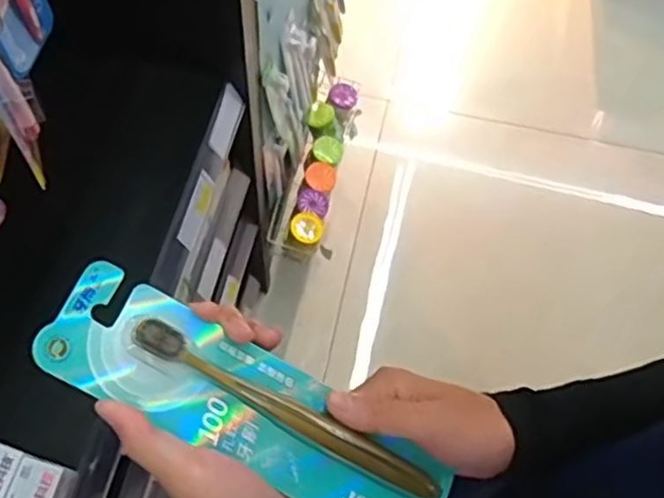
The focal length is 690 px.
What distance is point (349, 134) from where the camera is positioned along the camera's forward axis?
4.973ft

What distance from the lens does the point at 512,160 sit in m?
1.869

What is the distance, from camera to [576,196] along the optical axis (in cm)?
175.8

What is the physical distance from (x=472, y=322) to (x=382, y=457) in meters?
1.352

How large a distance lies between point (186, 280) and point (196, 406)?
61.4 cm

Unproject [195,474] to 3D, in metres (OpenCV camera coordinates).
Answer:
(-0.066, 0.108, 0.331)

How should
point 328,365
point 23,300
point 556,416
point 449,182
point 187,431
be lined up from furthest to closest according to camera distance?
point 449,182 > point 328,365 > point 23,300 > point 556,416 > point 187,431

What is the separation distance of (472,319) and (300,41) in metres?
0.879

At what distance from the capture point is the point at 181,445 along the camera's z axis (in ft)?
1.112

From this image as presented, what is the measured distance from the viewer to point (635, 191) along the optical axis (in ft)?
5.874

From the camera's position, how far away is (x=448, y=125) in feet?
6.119

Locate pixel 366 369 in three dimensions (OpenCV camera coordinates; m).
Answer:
(0.075, 0.270, 1.591)

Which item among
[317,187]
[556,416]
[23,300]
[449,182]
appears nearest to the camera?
[556,416]

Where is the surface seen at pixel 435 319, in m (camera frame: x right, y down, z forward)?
(0.242, 0.165, 1.676)

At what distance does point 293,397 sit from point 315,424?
1.8 cm

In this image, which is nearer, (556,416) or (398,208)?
(556,416)

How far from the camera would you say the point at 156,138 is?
99.3 cm

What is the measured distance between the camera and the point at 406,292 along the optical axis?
5.464ft

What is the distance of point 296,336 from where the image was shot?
155.3 centimetres

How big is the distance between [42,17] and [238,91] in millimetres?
326

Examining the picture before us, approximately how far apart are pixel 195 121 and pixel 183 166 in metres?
0.075

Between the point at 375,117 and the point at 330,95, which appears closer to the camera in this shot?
the point at 330,95

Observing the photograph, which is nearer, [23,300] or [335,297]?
[23,300]
